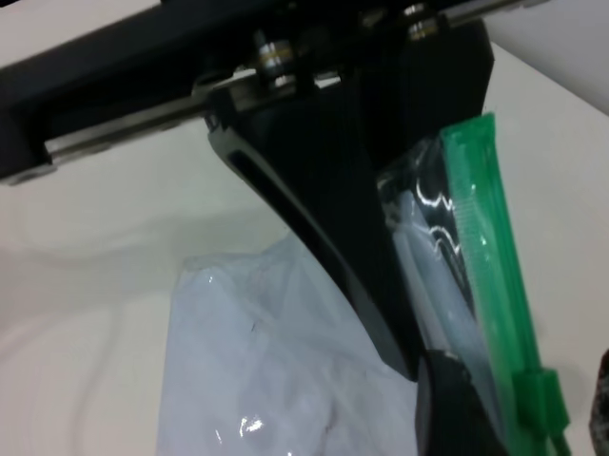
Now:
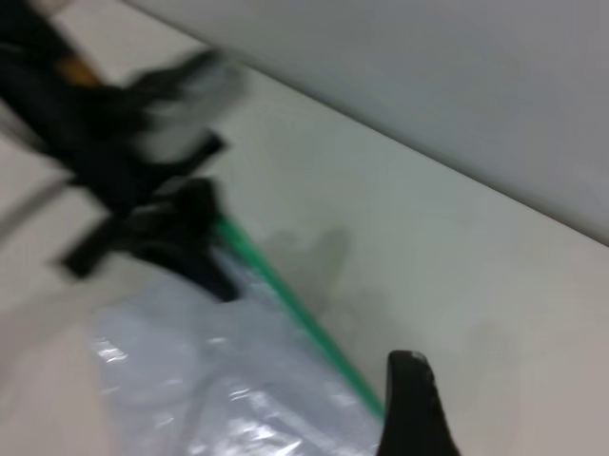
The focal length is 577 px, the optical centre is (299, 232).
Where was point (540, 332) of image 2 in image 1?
out of view
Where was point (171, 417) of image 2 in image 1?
[221, 433]
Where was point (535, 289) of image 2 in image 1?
out of view
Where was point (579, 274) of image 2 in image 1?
out of view
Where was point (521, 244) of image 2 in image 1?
out of view
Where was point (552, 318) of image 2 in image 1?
out of view
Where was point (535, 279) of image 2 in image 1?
out of view
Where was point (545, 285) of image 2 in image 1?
out of view
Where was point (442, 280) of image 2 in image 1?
out of view
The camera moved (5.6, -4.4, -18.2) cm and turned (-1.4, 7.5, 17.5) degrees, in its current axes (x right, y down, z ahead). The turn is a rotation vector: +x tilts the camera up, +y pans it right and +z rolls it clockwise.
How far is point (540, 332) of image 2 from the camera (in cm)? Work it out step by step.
In image 1: out of view, so can't triangulate
Depth by eye ~ 42.7 cm
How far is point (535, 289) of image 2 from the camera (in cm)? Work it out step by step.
In image 1: out of view, so can't triangulate
Depth by eye ~ 44.7 cm
